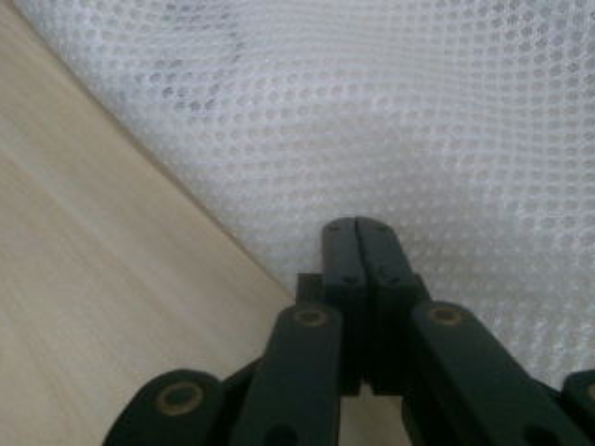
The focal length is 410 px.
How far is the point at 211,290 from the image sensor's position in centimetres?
12.5

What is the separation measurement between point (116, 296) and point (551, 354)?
120 mm

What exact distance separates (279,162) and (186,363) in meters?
0.066

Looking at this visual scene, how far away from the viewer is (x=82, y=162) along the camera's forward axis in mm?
135

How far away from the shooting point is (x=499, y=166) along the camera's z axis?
11.8cm

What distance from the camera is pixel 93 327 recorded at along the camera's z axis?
0.124 meters

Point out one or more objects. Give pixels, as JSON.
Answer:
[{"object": "mesh", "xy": [499, 140]}]

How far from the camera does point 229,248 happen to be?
11.4cm

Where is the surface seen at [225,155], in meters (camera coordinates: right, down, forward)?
(-0.021, -0.020, 0.121)

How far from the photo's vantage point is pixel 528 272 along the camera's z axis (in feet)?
0.301

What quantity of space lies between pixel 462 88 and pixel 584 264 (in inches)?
2.59

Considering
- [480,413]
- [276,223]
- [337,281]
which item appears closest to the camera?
[480,413]

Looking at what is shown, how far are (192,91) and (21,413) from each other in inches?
4.40

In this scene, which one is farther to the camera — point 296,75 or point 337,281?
point 296,75

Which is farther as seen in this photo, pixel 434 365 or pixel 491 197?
pixel 491 197

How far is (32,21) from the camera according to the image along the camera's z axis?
141mm

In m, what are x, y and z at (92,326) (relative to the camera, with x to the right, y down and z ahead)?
(-0.062, 0.031, 0.124)

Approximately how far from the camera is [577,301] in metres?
0.102
